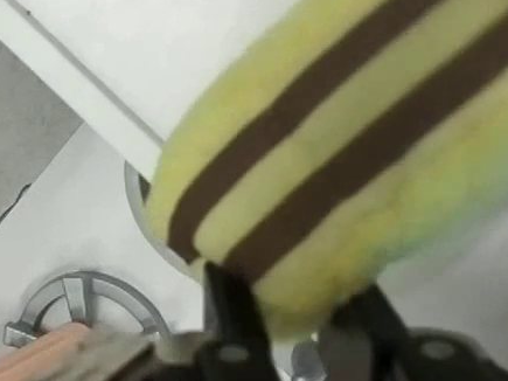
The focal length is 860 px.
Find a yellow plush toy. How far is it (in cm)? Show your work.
Position in the image: (384, 116)
Edges: (287, 14), (461, 219)
Size in pixels = sqrt((461 - 287)^2 + (219 - 14)^2) = 269 px
Physical size ≈ 4.4 cm
Distance from the camera = focal length * physical size / size in pixels = 860 * 4.4 / 269 = 14.1 cm
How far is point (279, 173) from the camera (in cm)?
14.0
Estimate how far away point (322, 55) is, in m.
0.137
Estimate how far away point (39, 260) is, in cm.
67.1
